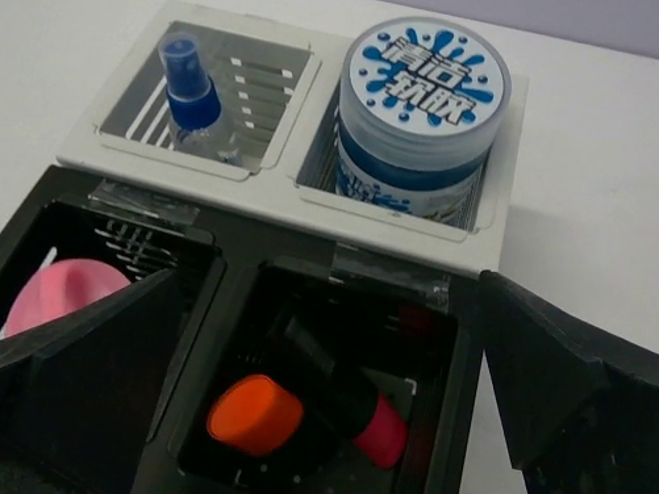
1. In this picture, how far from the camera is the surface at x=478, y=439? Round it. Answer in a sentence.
The surface at x=478, y=439 is at a depth of 0.29 meters.
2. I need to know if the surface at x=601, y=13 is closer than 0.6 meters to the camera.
yes
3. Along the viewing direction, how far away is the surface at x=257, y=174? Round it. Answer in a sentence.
The picture puts the surface at x=257, y=174 at a depth of 0.21 meters.
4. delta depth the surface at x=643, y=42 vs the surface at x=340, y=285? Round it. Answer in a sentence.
Measured from the camera, the surface at x=643, y=42 sits behind the surface at x=340, y=285 by 0.22 meters.
